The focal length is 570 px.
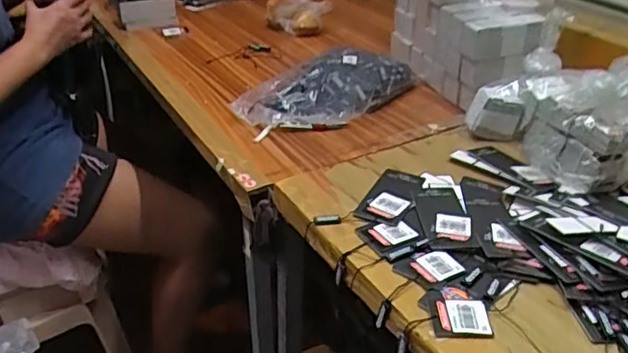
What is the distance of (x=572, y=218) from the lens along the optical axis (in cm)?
57.1

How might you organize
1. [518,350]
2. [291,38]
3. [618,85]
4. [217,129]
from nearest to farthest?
[518,350] < [618,85] < [217,129] < [291,38]

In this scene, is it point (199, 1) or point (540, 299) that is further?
point (199, 1)

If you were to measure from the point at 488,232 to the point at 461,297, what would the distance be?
0.318 feet

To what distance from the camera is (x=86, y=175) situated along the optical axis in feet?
3.30

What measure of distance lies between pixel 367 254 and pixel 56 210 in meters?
0.63

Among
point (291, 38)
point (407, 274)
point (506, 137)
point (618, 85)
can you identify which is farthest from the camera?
point (291, 38)

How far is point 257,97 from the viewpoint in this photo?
84.9cm

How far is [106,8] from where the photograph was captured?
1.32 meters

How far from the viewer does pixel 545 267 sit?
0.54 m

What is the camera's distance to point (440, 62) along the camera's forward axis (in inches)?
34.75

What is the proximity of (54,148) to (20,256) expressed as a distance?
0.652 ft

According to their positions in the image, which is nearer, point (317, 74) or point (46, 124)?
point (317, 74)

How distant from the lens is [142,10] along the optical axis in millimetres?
1197

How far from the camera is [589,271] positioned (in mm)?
521

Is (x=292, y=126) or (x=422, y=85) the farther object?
(x=422, y=85)

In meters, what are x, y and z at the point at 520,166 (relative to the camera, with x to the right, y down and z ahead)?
(0.248, -0.012, 0.688)

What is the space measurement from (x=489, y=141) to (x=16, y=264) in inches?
32.70

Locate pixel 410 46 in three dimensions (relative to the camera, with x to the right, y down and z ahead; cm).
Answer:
(16.3, -21.9, 97.2)

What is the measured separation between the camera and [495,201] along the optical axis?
637 mm

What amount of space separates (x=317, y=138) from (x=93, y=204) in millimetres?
454

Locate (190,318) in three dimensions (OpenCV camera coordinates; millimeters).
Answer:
(-272, 313, 1268)

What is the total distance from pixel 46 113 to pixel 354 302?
27.86 inches
